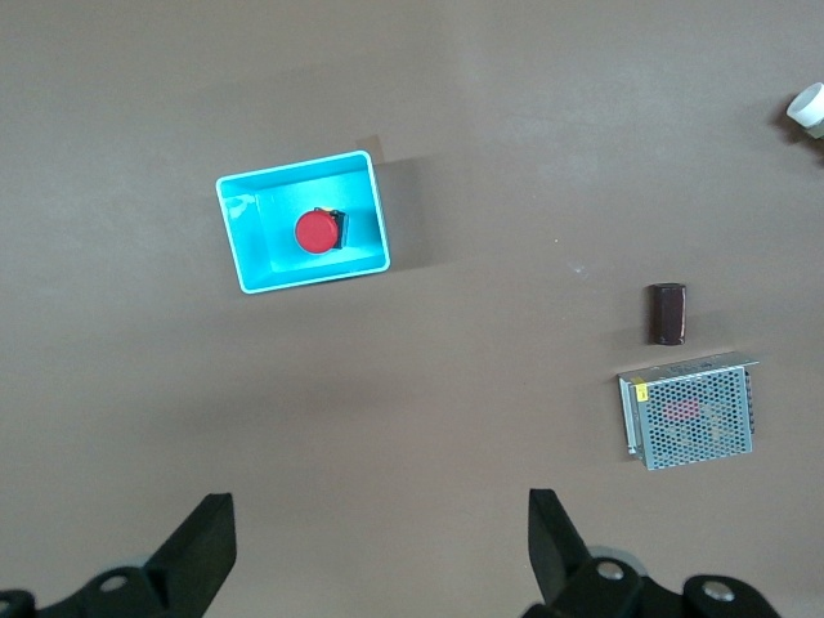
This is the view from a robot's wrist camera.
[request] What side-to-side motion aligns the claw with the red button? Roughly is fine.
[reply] I'd say 8 centimetres left.
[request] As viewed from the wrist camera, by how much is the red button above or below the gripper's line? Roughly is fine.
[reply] 11 centimetres up relative to the gripper axis.
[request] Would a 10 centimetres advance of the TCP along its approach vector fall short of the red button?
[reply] Yep.
